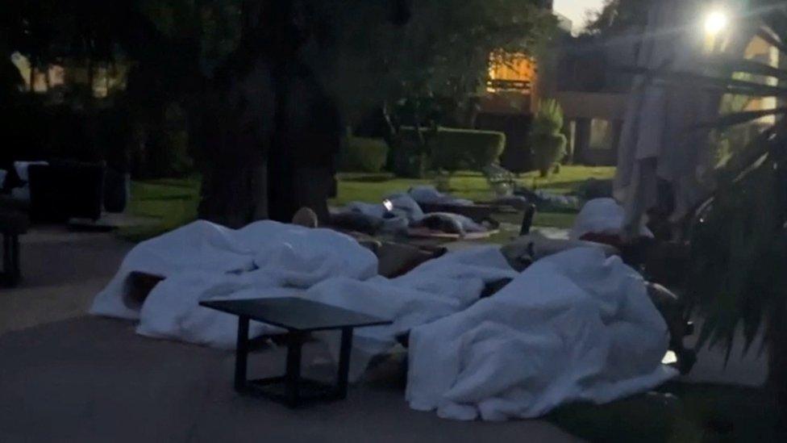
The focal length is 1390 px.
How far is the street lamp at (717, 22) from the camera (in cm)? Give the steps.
Edges: (704, 22), (728, 22)
Physical size ≈ 13.4 cm
Apparent size = 728 - 704 = 24 px
Distance = focal length · physical size / apparent size = 1390 · 13.4 / 24 = 776.1 cm
